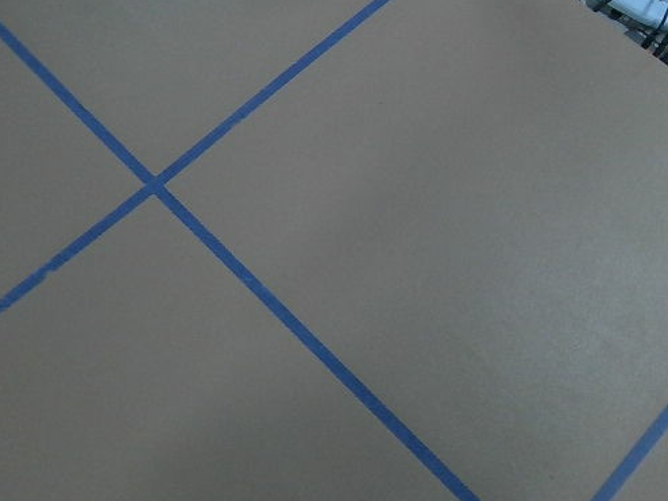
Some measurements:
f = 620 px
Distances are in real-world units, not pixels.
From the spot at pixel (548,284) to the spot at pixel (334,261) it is 7in.
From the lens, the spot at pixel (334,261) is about 19in away.
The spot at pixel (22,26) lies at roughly 21in from the camera.
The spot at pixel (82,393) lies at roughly 17in from the camera.
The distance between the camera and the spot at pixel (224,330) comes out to 18in.
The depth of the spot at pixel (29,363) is 17in.
